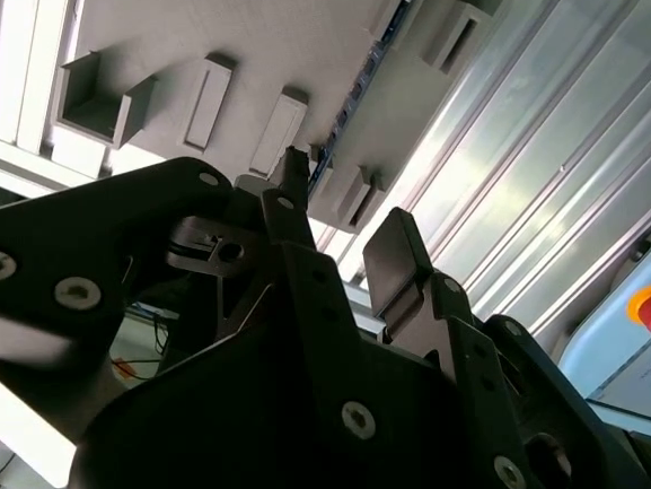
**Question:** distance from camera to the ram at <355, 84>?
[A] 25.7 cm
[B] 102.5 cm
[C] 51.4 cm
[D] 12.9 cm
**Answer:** A

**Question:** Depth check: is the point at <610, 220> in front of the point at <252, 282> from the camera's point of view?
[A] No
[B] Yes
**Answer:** A

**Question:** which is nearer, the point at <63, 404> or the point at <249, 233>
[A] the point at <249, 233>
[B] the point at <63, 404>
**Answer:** B

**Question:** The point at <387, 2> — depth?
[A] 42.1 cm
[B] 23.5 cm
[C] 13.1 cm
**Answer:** B

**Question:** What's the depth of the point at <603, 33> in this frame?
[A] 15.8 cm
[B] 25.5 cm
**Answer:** B

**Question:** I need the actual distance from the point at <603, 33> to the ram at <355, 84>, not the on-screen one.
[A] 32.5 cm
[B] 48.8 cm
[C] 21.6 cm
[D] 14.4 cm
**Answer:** D

